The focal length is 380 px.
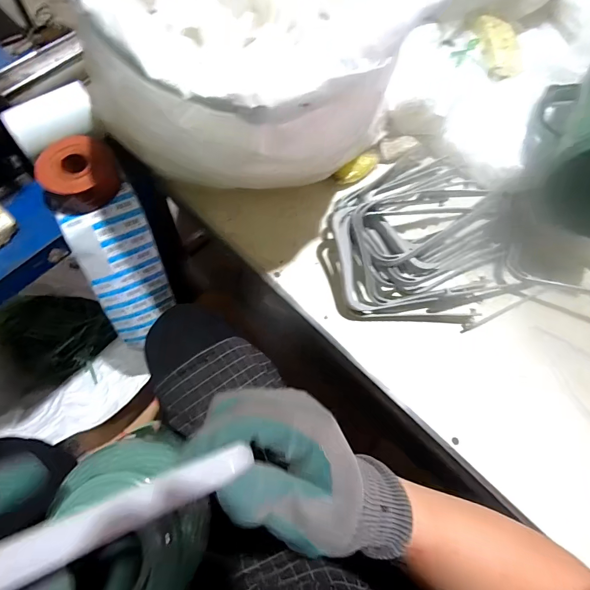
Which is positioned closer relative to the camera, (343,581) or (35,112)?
(343,581)

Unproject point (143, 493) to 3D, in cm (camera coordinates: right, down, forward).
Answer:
(-6.7, 8.7, 16.0)

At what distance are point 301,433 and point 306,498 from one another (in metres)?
0.031

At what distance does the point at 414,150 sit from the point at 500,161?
0.148 m

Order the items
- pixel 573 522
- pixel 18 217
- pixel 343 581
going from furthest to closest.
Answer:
pixel 573 522, pixel 18 217, pixel 343 581

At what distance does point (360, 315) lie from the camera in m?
0.553

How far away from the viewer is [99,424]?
702mm

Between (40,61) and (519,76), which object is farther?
(519,76)

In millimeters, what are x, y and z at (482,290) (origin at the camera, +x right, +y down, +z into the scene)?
(272, -7, 590)

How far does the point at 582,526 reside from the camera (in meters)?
0.530

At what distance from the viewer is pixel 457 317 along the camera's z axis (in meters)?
0.571

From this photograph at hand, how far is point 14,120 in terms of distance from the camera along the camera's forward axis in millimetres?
461

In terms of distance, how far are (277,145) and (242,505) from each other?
32.2cm

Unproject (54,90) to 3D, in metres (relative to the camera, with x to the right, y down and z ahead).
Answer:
(-0.351, -0.298, 0.506)

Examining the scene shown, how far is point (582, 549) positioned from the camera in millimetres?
526

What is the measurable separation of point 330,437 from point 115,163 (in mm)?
505

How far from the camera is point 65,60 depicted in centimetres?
52.4

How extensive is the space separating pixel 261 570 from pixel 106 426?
17.79 inches

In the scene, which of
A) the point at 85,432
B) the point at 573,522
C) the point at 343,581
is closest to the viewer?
the point at 343,581

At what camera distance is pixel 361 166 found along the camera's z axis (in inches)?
25.41

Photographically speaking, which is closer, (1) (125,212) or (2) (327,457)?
(2) (327,457)

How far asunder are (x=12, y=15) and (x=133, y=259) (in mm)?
2013

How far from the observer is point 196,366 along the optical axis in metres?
0.457
